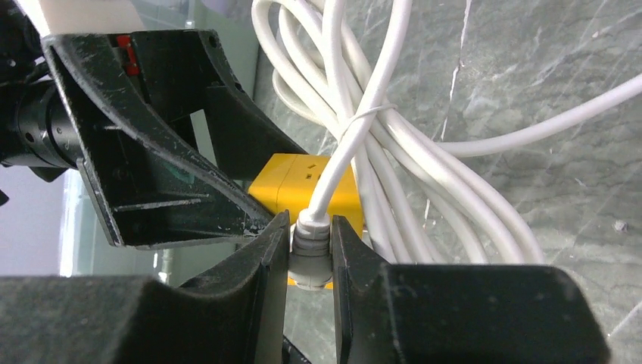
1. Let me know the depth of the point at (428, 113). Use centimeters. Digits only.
26.9
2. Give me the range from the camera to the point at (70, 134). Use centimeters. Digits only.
17.8
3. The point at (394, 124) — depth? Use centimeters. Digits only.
12.6
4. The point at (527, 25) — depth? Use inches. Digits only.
8.5
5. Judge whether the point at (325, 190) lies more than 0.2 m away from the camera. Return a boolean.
False
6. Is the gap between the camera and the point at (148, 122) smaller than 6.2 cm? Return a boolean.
False
